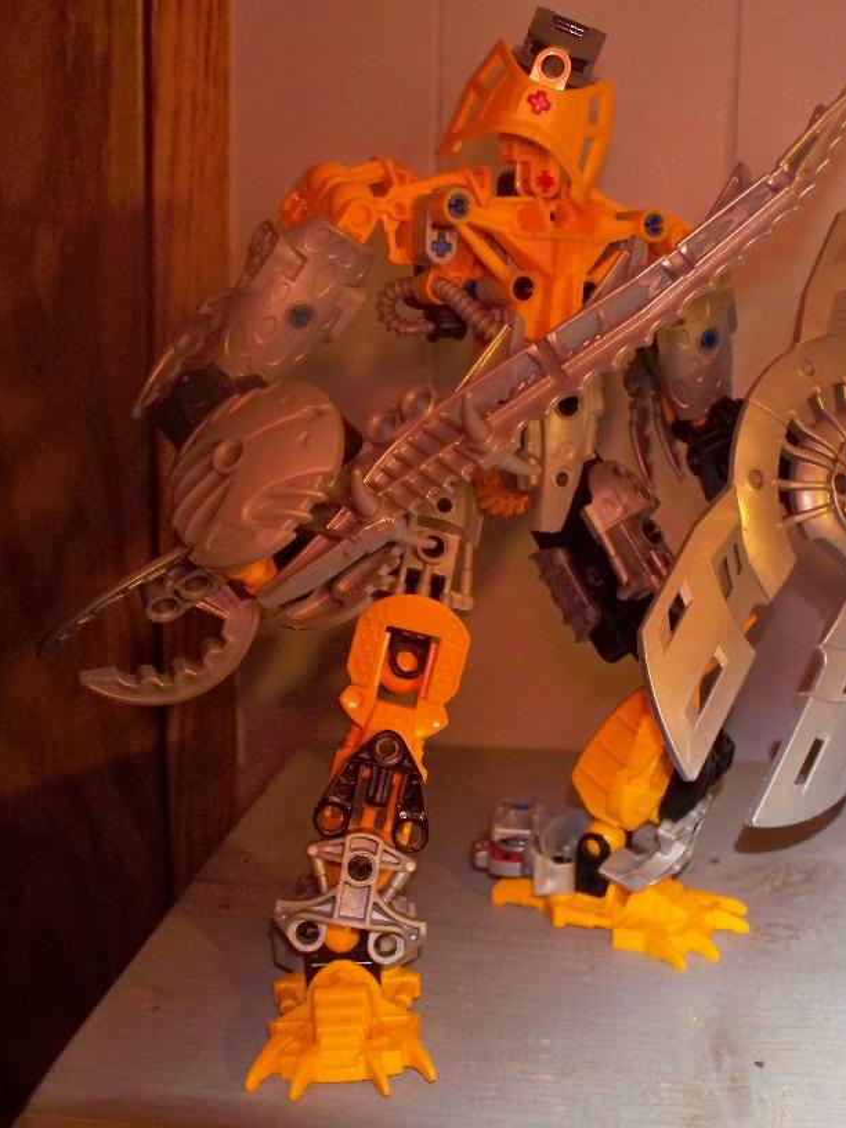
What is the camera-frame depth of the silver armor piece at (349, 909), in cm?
30.9
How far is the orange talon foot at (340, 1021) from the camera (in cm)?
32.1
